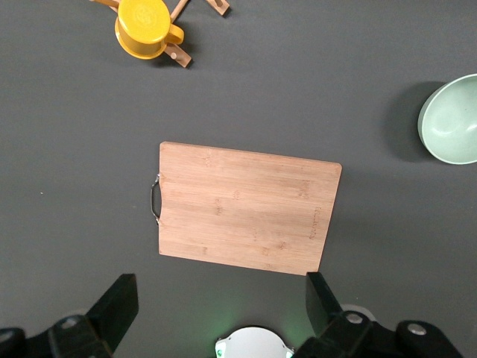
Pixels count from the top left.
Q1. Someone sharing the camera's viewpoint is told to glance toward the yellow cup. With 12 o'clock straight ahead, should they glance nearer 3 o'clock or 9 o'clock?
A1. 9 o'clock.

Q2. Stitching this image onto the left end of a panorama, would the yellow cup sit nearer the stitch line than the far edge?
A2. No.

